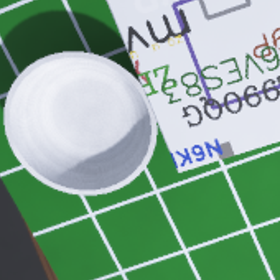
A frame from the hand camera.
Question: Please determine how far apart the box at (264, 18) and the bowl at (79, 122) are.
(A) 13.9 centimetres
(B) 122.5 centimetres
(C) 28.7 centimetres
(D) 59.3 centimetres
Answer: A

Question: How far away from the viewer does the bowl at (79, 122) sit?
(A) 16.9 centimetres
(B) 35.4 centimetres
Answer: B

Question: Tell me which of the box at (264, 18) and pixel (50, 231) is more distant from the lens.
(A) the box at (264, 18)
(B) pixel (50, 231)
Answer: B

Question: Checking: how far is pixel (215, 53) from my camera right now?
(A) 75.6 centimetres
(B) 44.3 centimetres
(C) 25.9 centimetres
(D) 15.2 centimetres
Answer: C

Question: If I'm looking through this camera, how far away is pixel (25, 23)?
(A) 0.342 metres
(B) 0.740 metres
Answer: A

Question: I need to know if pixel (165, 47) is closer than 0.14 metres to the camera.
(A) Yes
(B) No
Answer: B

